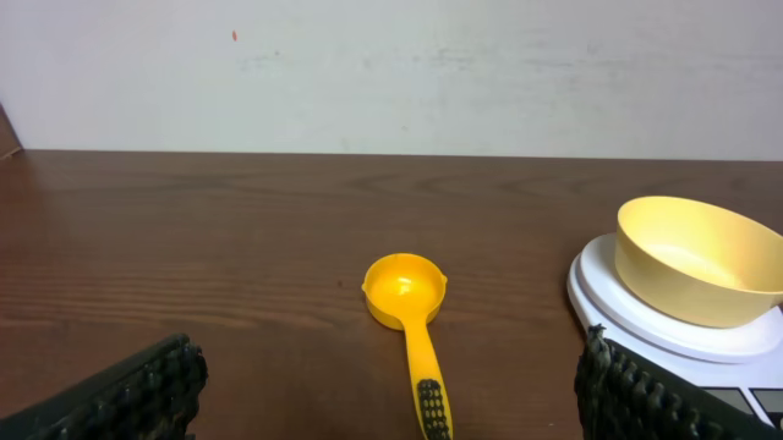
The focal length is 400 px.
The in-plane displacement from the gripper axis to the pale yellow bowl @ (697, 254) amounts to 254 mm right and 98 mm down.
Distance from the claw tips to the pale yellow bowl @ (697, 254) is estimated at 344 mm.
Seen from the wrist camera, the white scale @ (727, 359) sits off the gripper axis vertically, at 125 mm down.
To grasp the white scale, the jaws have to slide right.
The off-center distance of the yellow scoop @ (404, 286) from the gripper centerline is 9 mm right.
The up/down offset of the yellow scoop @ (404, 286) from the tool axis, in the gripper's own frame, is 134 mm down.
